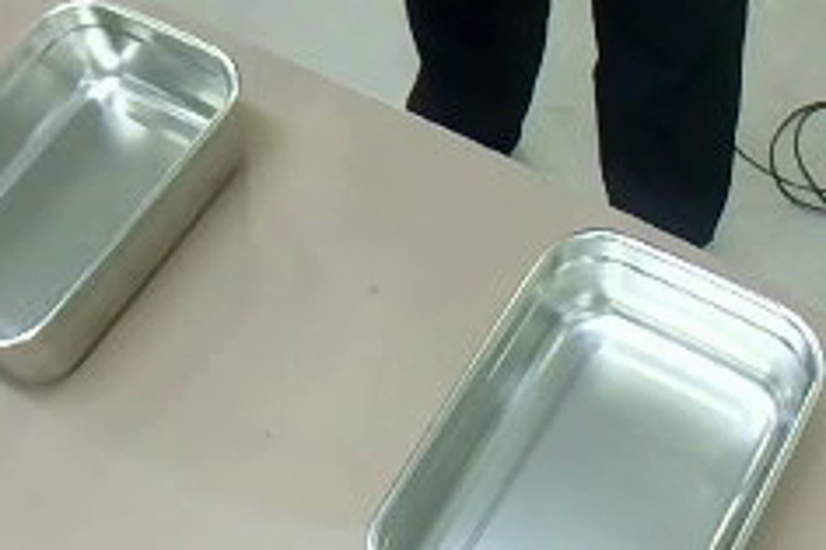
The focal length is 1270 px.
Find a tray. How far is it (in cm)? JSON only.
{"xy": [565, 530], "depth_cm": 52.2}
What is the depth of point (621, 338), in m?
0.55
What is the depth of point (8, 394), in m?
0.59
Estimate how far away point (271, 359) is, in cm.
57.5
